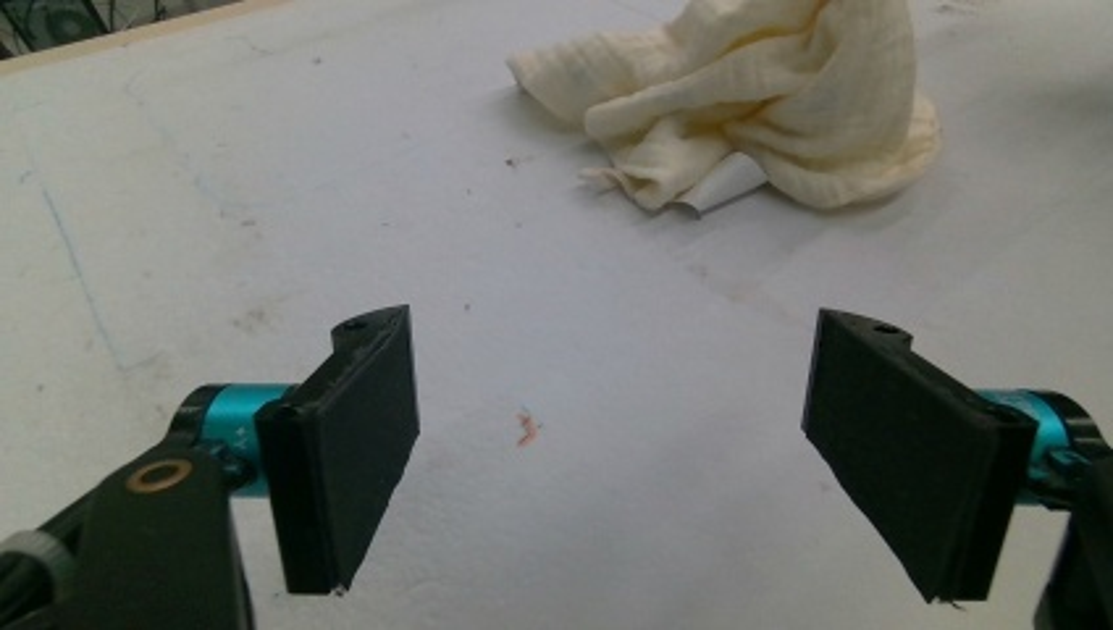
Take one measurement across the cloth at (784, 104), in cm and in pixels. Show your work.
True span ≈ 18.1 cm
Edges: (547, 108), (931, 102)
Apparent span = √((931 − 547)² + (108 − 102)²) = 384 px
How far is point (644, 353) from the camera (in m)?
0.194
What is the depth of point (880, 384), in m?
0.084
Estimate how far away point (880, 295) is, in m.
0.212
